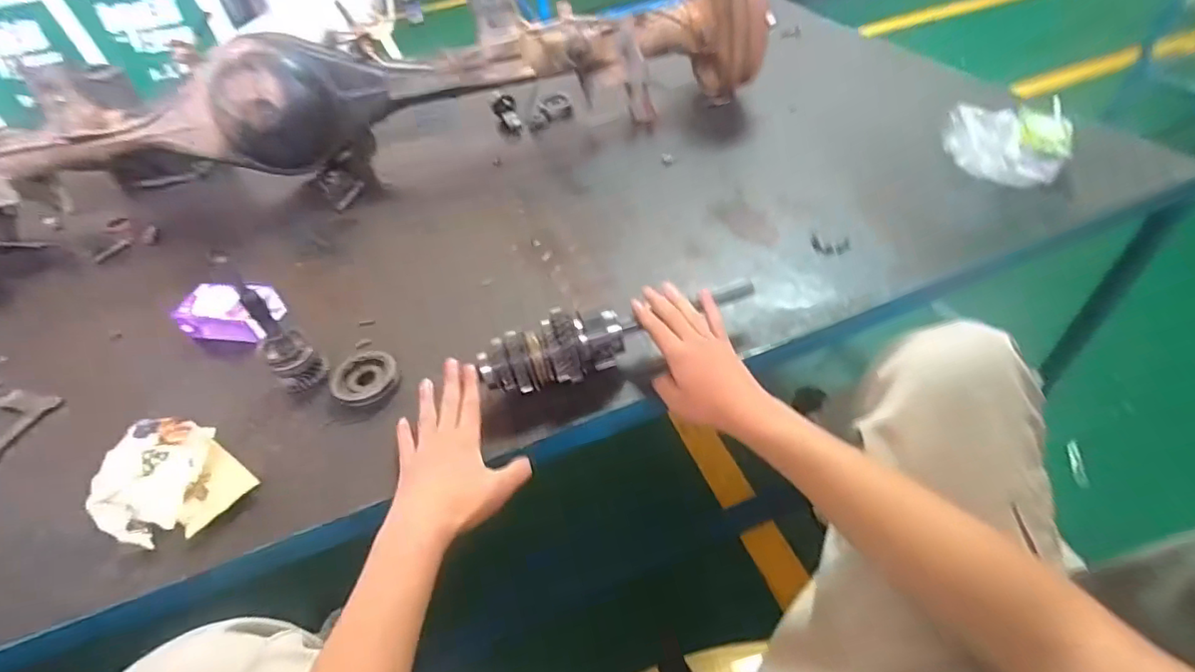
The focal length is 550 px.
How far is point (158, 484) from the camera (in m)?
0.500
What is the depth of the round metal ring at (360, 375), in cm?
60.6
